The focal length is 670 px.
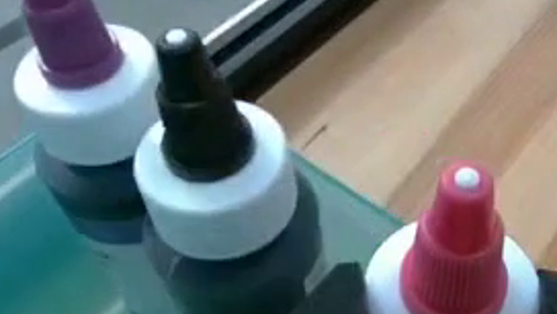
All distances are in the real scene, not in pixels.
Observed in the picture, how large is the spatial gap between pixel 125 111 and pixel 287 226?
1.47 inches

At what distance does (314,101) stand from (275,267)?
14.9 cm

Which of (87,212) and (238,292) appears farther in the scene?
(87,212)

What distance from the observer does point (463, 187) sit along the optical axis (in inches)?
3.12

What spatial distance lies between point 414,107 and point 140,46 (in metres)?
0.141

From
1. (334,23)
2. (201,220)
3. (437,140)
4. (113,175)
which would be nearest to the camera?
(201,220)

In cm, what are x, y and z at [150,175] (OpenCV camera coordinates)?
(-2.1, 0.3, 11.9)

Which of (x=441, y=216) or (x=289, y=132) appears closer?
(x=441, y=216)

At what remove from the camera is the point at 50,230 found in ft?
0.708

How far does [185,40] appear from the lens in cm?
10.4

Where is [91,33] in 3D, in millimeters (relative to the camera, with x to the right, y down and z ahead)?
(-33, -22, 130)

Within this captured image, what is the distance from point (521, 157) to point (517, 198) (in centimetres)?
1.9

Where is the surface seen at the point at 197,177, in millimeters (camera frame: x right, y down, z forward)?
(-13, 4, 115)

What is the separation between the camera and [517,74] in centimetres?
26.0

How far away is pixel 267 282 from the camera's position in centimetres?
12.3

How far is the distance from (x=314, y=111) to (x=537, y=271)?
0.555 ft

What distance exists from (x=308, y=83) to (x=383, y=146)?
0.148 feet

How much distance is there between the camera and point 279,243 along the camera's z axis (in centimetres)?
12.3

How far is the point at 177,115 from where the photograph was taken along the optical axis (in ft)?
0.358

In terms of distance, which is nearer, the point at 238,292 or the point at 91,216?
the point at 238,292

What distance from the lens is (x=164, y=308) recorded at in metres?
0.174

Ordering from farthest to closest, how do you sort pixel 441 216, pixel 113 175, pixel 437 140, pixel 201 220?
pixel 437 140 → pixel 113 175 → pixel 201 220 → pixel 441 216

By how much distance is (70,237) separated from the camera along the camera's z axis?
0.220 m
